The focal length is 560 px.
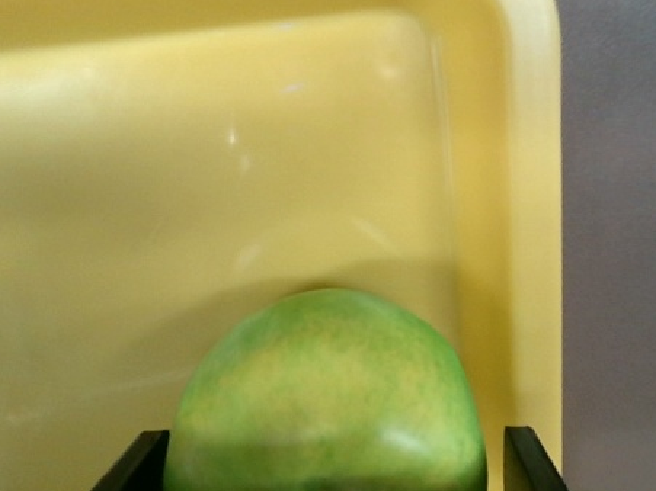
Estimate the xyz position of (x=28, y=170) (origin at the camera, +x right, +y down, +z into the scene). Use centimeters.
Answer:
(-8.3, -2.1, 16.2)

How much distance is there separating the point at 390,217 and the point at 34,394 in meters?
0.126

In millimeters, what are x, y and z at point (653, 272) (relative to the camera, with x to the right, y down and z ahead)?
(108, 9, 177)

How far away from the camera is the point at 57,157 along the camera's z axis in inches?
6.35

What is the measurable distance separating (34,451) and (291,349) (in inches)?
4.68

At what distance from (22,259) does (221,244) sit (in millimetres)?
58

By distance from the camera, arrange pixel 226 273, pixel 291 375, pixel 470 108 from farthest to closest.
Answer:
pixel 226 273 > pixel 470 108 > pixel 291 375

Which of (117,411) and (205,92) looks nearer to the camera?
(205,92)

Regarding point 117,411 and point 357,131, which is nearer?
point 357,131

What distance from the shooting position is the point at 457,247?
0.543 ft

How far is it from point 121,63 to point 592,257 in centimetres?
15.1

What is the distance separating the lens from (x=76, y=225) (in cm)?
16.8

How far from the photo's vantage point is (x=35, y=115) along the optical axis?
0.517 feet

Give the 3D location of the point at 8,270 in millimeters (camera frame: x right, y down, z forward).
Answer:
(-93, 7, 172)

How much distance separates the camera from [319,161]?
16.1cm

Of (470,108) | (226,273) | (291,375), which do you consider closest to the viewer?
(291,375)

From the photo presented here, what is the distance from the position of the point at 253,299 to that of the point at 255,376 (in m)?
0.054

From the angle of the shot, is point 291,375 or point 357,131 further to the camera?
point 357,131

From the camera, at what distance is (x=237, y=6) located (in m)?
0.139

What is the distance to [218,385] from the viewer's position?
12.6 centimetres

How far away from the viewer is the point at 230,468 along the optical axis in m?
0.116

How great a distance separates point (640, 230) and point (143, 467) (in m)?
0.159

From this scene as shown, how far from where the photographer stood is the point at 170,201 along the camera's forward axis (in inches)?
6.51
